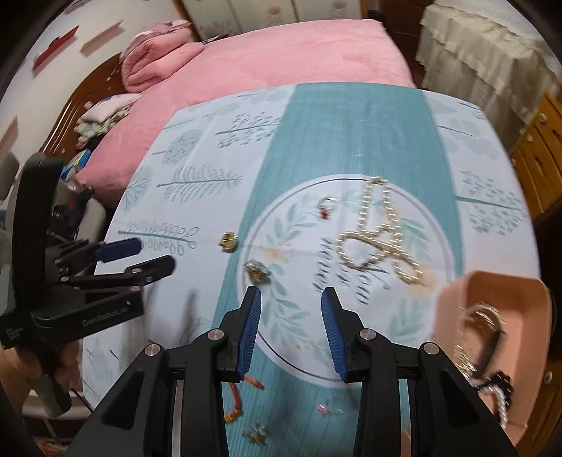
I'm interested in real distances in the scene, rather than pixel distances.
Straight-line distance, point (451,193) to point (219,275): 0.267 m.
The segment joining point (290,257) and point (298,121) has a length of 0.200 m.
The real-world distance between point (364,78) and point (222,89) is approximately 0.520 m.
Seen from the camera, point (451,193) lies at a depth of 0.186 m.
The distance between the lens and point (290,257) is 0.200 m.
